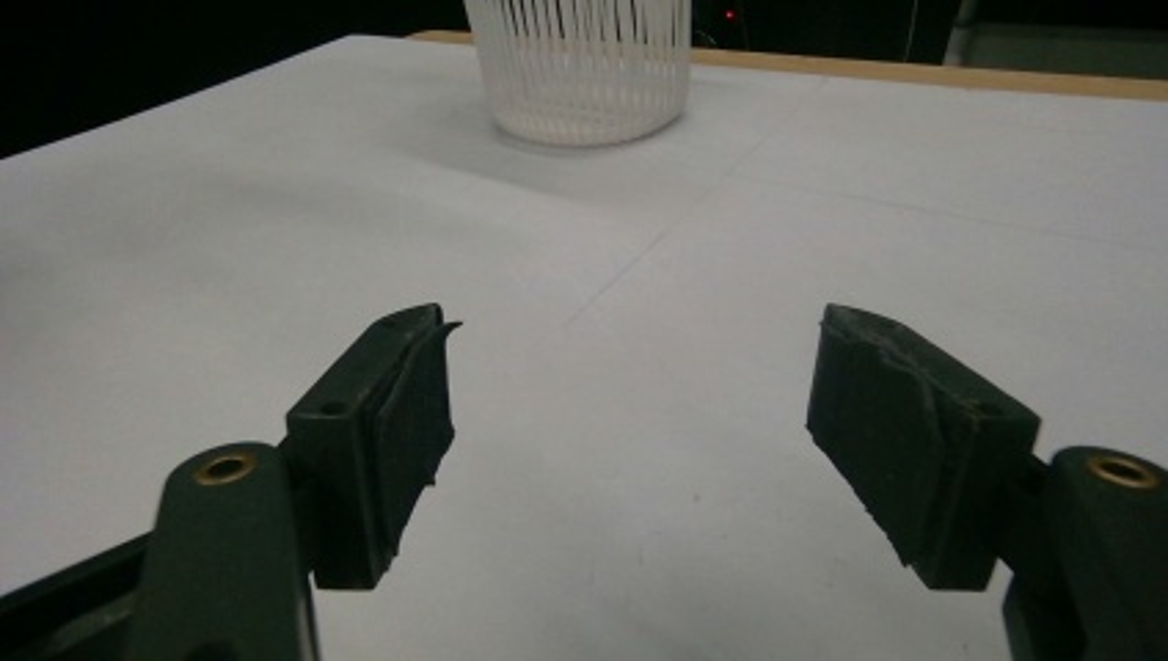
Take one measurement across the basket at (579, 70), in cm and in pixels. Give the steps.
Actual size ~ 11.6 cm
Opposite edges: (483, 72), (687, 72)
Size in pixels = 687 - 483 = 204 px
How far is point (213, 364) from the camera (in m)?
0.229
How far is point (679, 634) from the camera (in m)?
0.136
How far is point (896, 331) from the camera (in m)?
0.090
